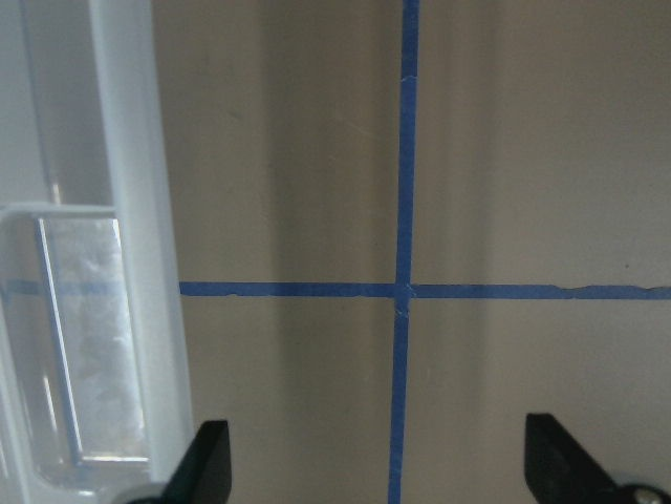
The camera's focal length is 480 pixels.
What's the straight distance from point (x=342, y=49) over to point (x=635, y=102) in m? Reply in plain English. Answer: I'd say 0.185 m.
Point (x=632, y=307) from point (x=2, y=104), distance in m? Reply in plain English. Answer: Best guess: 0.434 m.
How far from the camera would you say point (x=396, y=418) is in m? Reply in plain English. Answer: That's 0.354 m.
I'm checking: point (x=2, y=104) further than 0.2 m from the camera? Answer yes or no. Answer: yes
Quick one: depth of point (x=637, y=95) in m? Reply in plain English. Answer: Looks like 0.298 m.
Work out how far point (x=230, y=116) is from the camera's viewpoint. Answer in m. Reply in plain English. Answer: About 0.303 m from the camera.
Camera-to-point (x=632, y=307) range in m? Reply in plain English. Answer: Approximately 0.332 m.
